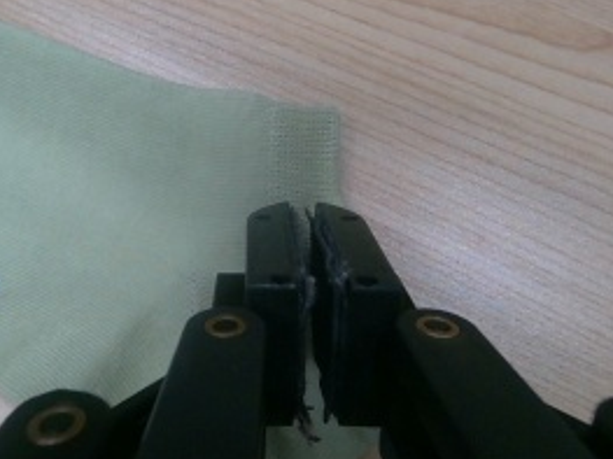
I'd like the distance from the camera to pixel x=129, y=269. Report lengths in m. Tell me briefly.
Seen from the camera, pixel x=129, y=269 lies at a depth of 0.089m.
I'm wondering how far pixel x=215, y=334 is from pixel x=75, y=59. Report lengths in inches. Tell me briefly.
Pixel x=215, y=334 lies at a distance from pixel x=75, y=59 of about 2.8in.
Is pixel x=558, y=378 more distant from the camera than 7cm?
Yes
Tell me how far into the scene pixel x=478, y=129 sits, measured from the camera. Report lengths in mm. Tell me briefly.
The distance between the lens and pixel x=478, y=129 is 132mm.
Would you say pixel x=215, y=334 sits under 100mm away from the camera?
Yes
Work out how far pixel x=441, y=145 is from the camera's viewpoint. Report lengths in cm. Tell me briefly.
Pixel x=441, y=145 has a depth from the camera of 13.0cm.
